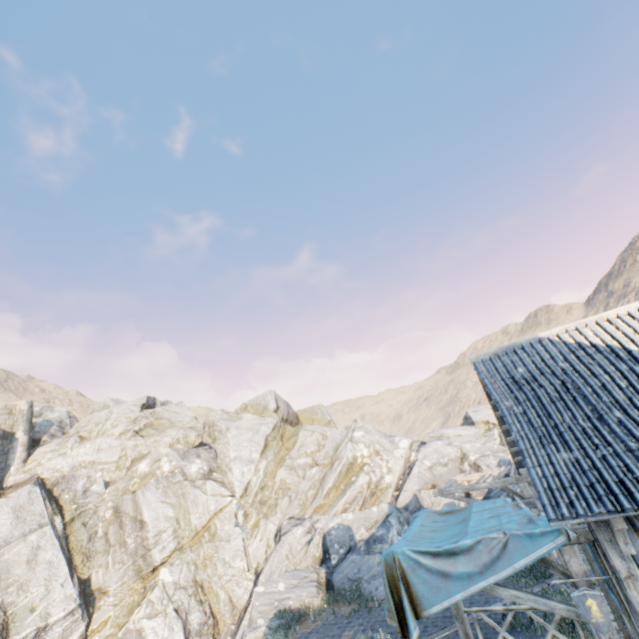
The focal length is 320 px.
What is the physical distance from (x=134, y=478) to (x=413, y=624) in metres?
25.0

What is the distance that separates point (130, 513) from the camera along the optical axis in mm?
21859

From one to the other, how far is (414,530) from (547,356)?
487cm

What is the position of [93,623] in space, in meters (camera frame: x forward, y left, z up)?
(18.36, 12.99, -17.47)

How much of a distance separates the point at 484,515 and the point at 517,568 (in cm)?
156

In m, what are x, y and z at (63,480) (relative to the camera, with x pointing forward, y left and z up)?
(23.42, 18.77, -11.82)

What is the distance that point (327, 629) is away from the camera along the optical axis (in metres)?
10.7

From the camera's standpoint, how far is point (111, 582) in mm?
19594

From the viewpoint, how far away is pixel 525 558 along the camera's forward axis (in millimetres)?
5371

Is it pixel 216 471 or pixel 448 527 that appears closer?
pixel 448 527

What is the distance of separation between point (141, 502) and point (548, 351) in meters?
25.6

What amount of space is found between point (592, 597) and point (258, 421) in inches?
1008

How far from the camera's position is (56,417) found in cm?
2780

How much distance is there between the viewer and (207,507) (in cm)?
2186

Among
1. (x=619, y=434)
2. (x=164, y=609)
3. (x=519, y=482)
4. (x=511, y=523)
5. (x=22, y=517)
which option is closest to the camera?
(x=619, y=434)

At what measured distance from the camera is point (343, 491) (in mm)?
19609

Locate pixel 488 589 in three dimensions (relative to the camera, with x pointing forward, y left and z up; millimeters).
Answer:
(5613, -2973, -4745)

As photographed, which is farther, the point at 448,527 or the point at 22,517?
the point at 22,517

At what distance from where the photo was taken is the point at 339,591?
1291cm

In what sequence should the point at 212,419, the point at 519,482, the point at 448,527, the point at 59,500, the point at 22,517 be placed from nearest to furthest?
1. the point at 448,527
2. the point at 519,482
3. the point at 22,517
4. the point at 59,500
5. the point at 212,419

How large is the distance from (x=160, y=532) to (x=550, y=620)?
21444 mm

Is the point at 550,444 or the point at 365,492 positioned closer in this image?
the point at 550,444

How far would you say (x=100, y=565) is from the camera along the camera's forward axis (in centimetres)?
2033
